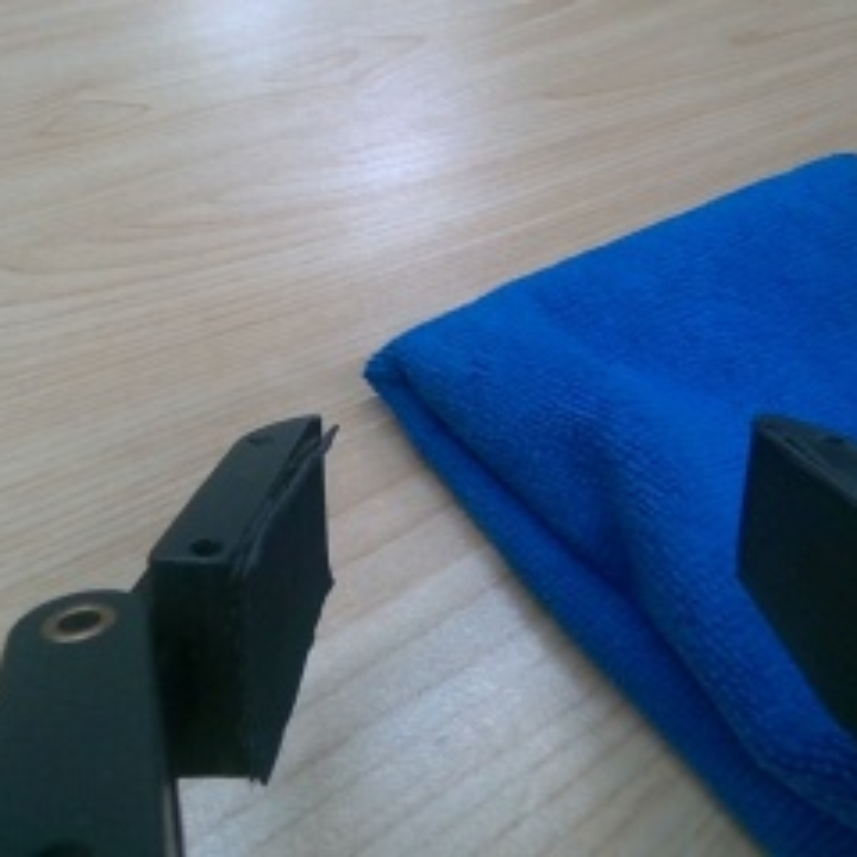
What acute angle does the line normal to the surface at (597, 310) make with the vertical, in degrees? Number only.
14
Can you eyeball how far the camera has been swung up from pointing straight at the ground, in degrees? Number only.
37
